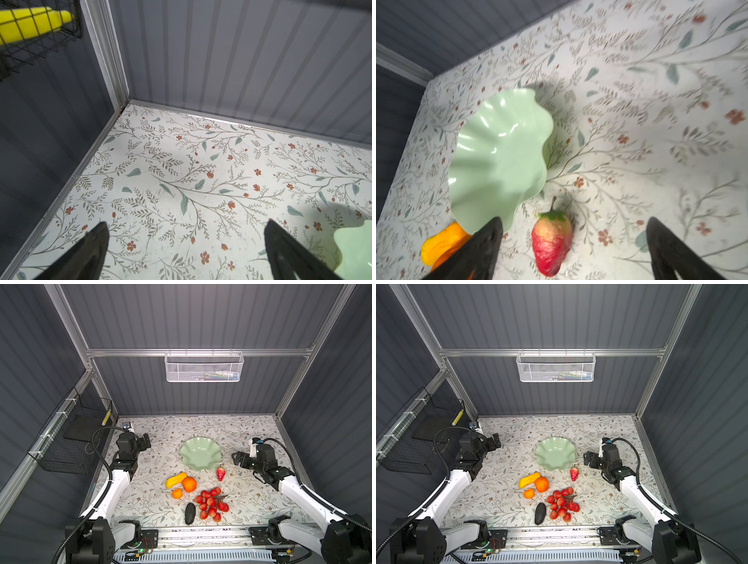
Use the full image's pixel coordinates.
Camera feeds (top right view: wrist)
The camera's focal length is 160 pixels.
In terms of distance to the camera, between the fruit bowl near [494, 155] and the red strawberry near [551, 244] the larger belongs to the fruit bowl.
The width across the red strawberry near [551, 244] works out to five centimetres.
